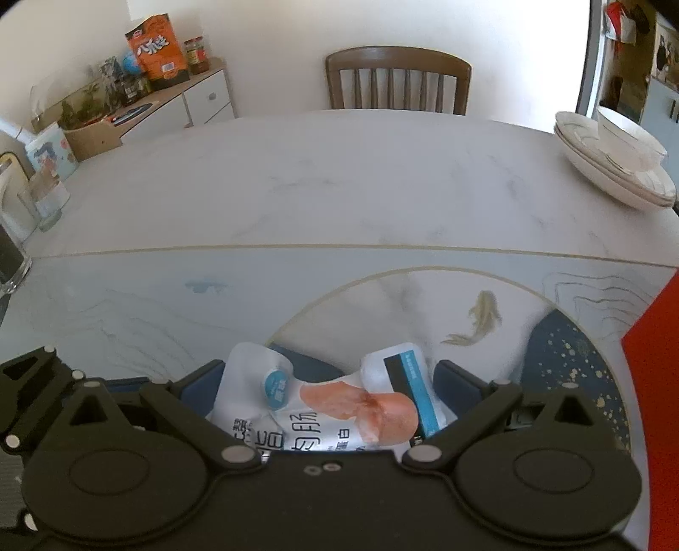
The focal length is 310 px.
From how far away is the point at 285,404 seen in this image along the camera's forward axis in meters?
0.13

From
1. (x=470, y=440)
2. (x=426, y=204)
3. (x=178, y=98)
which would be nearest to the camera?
(x=470, y=440)

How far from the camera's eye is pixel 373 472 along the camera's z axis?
0.172 feet

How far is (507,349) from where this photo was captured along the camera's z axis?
0.17 metres

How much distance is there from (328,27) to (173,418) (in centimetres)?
108.8

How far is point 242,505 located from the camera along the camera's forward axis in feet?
0.14

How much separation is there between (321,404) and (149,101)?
904 millimetres

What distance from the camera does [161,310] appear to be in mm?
207

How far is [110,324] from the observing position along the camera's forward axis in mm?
203

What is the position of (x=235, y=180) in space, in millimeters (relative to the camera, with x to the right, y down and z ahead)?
(-103, -115, 310)

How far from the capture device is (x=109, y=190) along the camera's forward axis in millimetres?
354

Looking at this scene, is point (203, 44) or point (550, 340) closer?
point (550, 340)

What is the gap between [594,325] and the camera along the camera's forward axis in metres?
0.17

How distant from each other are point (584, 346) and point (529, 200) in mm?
159

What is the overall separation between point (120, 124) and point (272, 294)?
0.65m

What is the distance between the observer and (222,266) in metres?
0.23

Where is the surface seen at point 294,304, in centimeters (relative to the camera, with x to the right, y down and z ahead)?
(-2.4, 0.9, 20.2)

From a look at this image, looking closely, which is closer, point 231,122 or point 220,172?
point 220,172

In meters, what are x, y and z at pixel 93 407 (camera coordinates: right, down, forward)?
(-0.068, 0.034, 0.066)

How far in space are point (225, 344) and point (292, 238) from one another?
0.10m

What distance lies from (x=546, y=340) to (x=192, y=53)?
45.33 inches

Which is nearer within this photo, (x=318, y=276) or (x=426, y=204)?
(x=318, y=276)

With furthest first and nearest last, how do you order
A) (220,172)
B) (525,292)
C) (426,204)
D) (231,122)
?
(231,122) → (220,172) → (426,204) → (525,292)
